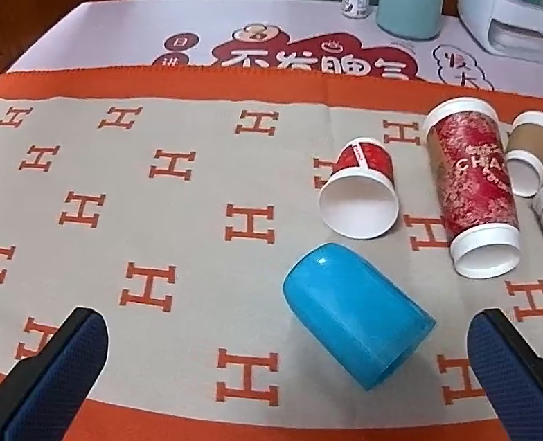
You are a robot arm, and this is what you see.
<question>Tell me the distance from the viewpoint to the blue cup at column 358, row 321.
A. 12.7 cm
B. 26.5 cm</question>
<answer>B.</answer>
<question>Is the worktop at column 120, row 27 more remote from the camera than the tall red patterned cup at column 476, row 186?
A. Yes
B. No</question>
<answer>A.</answer>
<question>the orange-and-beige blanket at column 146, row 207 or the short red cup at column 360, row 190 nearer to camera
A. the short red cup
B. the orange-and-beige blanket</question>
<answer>A.</answer>
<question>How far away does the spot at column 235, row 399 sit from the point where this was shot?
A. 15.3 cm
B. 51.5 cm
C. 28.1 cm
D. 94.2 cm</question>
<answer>C.</answer>
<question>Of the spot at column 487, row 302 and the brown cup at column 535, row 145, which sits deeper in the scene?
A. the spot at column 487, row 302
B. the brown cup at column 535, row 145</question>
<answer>B.</answer>
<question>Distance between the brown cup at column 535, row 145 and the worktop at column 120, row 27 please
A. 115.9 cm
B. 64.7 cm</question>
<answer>B.</answer>
